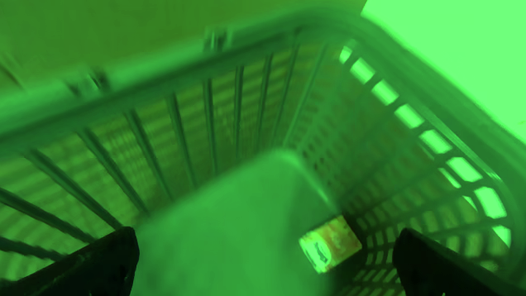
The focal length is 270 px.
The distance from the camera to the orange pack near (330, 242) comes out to forty centimetres.
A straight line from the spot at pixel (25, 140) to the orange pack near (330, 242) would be thirty-seven centimetres long.
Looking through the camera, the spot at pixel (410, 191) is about thirty-one centimetres away.
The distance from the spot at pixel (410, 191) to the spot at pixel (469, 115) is eleven centimetres.
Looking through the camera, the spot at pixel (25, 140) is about twenty centimetres away.
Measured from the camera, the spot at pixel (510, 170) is twenty-two centimetres away.
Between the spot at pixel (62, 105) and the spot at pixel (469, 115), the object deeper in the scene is the spot at pixel (469, 115).
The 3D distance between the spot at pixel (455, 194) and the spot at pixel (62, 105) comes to thirty-six centimetres.
